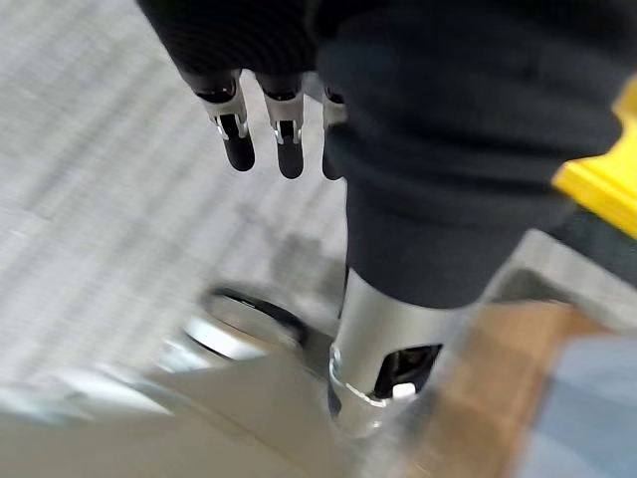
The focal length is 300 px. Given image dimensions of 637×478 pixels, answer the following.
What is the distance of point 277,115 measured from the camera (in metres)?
0.16

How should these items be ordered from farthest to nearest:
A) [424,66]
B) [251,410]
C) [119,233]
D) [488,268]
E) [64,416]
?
[119,233] → [251,410] → [64,416] → [488,268] → [424,66]

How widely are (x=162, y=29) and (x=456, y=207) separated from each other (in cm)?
9.0

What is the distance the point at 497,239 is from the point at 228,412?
19.6 centimetres

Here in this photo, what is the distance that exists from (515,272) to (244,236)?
0.51 meters

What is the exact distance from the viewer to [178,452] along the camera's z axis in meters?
0.15

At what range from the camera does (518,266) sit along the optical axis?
57.6 centimetres

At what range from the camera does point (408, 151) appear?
6.3 cm

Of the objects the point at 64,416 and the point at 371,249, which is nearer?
the point at 371,249

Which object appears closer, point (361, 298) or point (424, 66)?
point (424, 66)

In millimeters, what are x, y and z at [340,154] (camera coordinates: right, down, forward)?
(3, -23, 74)

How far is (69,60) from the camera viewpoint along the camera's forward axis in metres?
0.58

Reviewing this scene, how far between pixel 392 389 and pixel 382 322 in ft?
0.12

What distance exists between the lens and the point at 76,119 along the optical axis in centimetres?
55.2

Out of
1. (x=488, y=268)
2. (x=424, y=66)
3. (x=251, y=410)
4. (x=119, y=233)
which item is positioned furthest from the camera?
(x=119, y=233)

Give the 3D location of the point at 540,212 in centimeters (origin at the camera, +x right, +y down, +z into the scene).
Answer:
(4.7, -0.8, 6.6)

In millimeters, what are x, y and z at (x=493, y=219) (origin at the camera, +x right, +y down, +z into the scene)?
(36, -6, 66)

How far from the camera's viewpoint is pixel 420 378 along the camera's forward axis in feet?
0.36

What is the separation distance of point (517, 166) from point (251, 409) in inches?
8.59

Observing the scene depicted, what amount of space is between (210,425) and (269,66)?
19.2 centimetres

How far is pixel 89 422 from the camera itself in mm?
147

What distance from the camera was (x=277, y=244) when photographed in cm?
54.0
